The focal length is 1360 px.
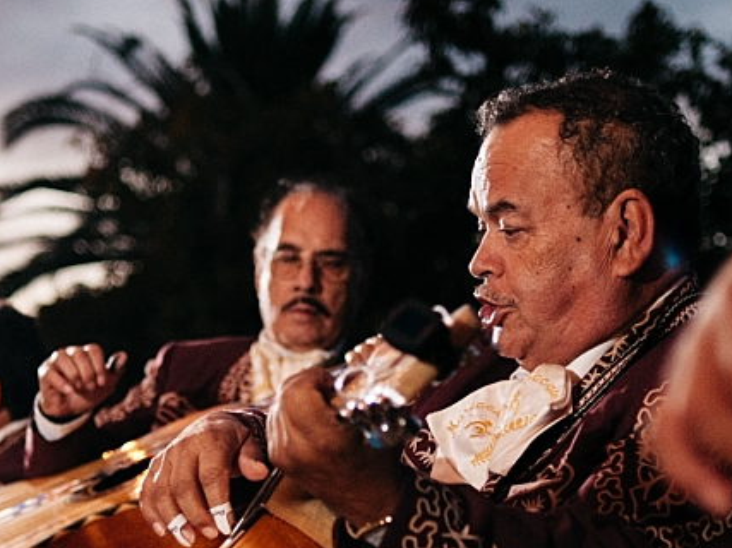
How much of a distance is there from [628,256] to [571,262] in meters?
0.08

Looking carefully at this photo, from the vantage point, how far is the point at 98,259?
17600 mm

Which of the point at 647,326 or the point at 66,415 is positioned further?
the point at 66,415

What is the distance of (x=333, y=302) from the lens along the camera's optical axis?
3.80 meters

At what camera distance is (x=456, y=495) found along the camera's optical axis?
162cm

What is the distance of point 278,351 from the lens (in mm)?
3773

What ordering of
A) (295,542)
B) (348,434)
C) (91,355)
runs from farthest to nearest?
1. (91,355)
2. (295,542)
3. (348,434)

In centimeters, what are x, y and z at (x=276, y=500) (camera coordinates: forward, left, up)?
(191, 13, -32)

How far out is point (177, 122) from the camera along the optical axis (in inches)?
640

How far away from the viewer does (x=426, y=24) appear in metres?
15.7

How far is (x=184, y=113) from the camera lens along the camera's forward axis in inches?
644

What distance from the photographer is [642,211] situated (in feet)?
6.82

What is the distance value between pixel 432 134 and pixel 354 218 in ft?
39.4

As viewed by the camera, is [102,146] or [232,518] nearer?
[232,518]

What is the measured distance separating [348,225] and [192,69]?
611 inches

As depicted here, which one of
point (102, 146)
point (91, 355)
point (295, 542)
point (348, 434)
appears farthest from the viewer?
point (102, 146)

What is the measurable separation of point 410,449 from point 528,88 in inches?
24.6

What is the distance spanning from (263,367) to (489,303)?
1.74 metres

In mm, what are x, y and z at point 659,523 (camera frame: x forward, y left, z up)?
(1747, -376, -321)

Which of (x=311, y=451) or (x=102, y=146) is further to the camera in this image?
(x=102, y=146)

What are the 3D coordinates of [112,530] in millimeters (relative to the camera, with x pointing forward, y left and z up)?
(2719, 519, -524)

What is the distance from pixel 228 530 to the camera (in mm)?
2090

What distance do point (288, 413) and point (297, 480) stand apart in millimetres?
88
